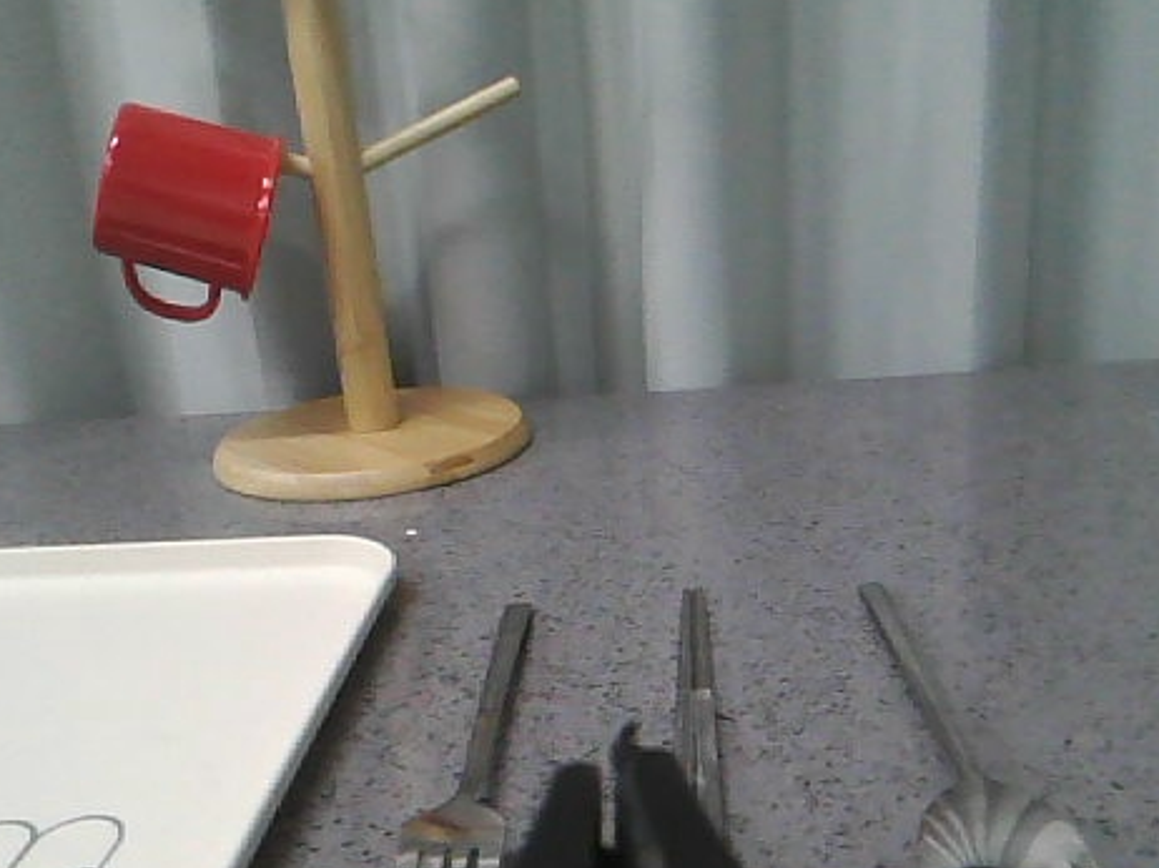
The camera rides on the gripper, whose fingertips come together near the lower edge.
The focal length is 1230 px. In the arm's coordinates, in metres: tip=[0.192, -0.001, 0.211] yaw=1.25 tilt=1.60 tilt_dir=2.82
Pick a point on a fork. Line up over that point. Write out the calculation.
Fork: at (447, 846)
Going straight down, the gripper lands: below the picture
Gap right in the picture ≈ -0.044 m
Gap up in the picture ≈ 0.131 m
Picture right, in the arm's axes = (cos(yaw), sin(yaw)) = (cos(1.25), sin(1.25)) = (0.315, 0.949)
Picture up, in the arm's axes = (-sin(yaw), cos(yaw)) = (-0.949, 0.315)
Move = gap right × picture right + gap up × picture up = -0.044 × (0.315, 0.949) + 0.131 × (-0.949, 0.315) = (-0.138, 0.000) m
Goal = tip + move = (0.192, -0.001) + (-0.138, 0.000) = (0.054, -0.001) m
Length of the move = √((-0.138)² + 0.000²) = 0.138 m
Lined up before moving (within 0.02 m)? 0.138 ≥ 0.02, so no
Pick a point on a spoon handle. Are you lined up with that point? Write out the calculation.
Spoon handle: at (929, 691)
Going straight down, the gripper lands: below the picture
Gap right in the picture ≈ 0.080 m
Gap up in the picture ≈ 0.212 m
Picture right, in the arm's axes = (cos(yaw), sin(yaw)) = (cos(1.25), sin(1.25)) = (0.315, 0.949)
Picture up, in the arm's axes = (-sin(yaw), cos(yaw)) = (-0.949, 0.315)
Move = gap right × picture right + gap up × picture up = 0.080 × (0.315, 0.949) + 0.212 × (-0.949, 0.315) = (-0.176, 0.143) m
Goal = tip + move = (0.192, -0.001) + (-0.176, 0.143) = (0.016, 0.142) m
Length of the move = √((-0.176)² + 0.143²) = 0.227 m
Lined up (within 0.02 m)? 0.227 ≥ 0.02, so no
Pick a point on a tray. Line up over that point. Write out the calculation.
Tray: at (58, 738)
Going straight down, the gripper lands: below the picture
Gap right in the picture ≈ -0.166 m
Gap up in the picture ≈ 0.211 m
Picture right, in the arm's axes = (cos(yaw), sin(yaw)) = (cos(1.25), sin(1.25)) = (0.315, 0.949)
Picture up, in the arm's axes = (-sin(yaw), cos(yaw)) = (-0.949, 0.315)
Move = gap right × picture right + gap up × picture up = -0.166 × (0.315, 0.949) + 0.211 × (-0.949, 0.315) = (-0.253, -0.091) m
Goal = tip + move = (0.192, -0.001) + (-0.253, -0.091) = (-0.061, -0.092) m
Length of the move = √((-0.253)² + (-0.091)²) = 0.269 m
Lined up before moving (within 0.02 m)? 0.269 ≥ 0.02, so no
